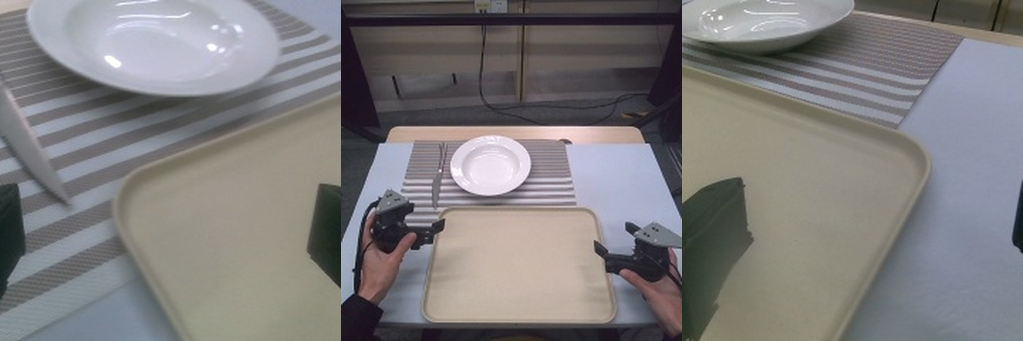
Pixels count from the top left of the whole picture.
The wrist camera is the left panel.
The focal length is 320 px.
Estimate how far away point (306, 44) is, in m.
0.34
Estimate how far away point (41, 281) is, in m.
0.16
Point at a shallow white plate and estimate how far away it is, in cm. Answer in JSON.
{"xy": [153, 44], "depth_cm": 30.0}
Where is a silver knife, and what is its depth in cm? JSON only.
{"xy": [16, 128], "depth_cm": 21.8}
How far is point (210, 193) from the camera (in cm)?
19.9
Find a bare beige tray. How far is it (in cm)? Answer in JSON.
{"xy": [276, 170], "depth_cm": 21.9}
